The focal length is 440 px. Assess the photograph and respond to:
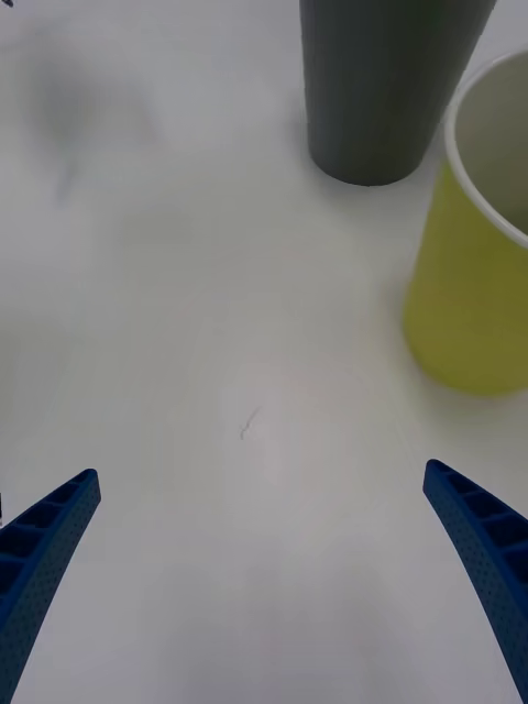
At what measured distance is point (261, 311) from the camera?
47.0 cm

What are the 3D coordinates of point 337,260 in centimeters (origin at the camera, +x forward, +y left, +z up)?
(49.8, -8.9, 10.9)

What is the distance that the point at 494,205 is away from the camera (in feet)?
1.33

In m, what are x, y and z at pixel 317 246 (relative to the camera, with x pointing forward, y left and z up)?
(0.506, -0.068, 0.127)

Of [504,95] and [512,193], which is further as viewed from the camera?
[512,193]

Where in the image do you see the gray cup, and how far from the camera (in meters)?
(380, 89), 0.422 meters

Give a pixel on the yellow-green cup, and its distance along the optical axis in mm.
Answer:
(471, 274), 282 mm

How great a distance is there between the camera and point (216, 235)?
51.4 centimetres

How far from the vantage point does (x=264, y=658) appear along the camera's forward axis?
336 mm

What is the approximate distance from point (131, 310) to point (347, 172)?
1.022 feet

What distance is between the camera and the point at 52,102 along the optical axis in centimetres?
61.1

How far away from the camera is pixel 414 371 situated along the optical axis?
437 millimetres

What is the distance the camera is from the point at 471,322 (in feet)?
1.05

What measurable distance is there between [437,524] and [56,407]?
371 mm

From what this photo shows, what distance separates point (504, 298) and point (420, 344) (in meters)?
0.15

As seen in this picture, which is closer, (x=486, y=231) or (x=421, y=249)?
(x=486, y=231)

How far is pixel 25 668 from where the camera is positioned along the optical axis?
0.33 metres

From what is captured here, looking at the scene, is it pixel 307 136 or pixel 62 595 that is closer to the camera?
pixel 62 595

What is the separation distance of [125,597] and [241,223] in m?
0.41
